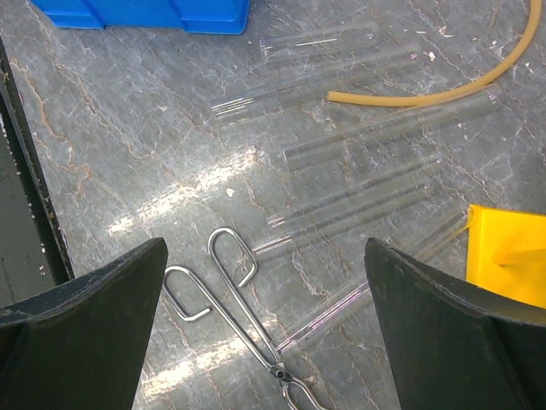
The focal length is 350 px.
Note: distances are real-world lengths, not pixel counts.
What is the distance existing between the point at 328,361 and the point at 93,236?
8.57 inches

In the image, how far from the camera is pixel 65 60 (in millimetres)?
329

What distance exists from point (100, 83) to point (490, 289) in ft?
1.193

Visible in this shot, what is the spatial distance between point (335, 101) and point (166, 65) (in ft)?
0.511

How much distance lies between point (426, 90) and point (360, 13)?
9.1 centimetres

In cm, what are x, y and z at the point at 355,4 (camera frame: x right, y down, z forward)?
(7.2, -17.6, 30.8)

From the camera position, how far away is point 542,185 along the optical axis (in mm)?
270

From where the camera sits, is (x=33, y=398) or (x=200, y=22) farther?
(x=200, y=22)

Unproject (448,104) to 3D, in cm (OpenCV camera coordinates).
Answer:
(14.2, -8.2, 28.6)

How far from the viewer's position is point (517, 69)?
0.935 ft

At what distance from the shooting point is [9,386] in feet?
0.199

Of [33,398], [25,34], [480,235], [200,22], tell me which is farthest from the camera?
[25,34]

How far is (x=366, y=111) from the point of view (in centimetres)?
29.2

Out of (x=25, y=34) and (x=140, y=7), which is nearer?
(x=140, y=7)

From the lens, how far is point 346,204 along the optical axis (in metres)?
0.282

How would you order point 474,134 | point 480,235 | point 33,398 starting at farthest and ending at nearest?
point 474,134 > point 480,235 > point 33,398

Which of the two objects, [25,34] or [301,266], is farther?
[25,34]

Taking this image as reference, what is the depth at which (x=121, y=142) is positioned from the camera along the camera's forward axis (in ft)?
1.016

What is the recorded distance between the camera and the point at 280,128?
297 millimetres

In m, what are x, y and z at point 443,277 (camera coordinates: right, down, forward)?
(0.048, 0.021, 0.100)

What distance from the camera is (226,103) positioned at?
0.305m

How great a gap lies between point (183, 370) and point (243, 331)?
5.6cm

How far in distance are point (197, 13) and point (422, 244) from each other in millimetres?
263
